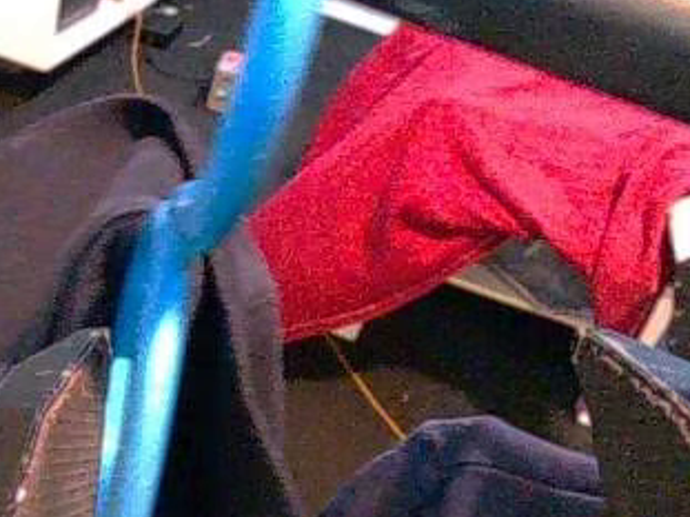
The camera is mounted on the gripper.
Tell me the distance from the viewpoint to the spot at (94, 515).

It's roughly 9.5 cm from the lens.

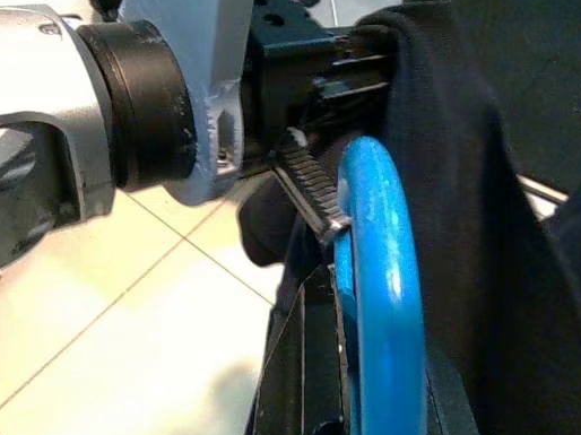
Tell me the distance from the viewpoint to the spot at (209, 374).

It's roughly 91.5 cm from the lens.

